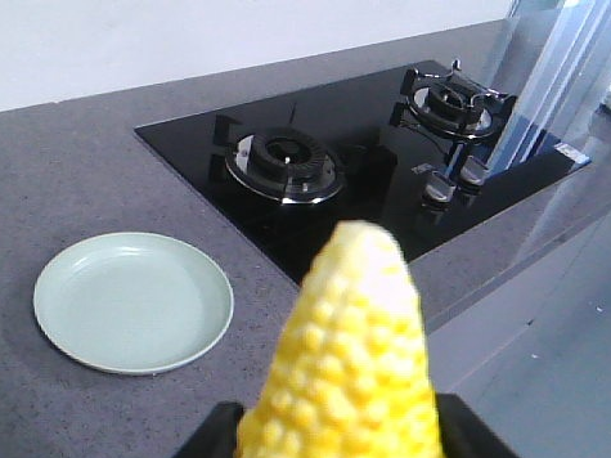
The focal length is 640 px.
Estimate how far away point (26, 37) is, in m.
0.836
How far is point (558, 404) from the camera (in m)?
1.889
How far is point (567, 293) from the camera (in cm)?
149.4
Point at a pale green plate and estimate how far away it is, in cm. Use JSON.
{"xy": [134, 302], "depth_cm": 68.2}
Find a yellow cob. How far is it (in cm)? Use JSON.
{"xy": [346, 323], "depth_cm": 9.6}
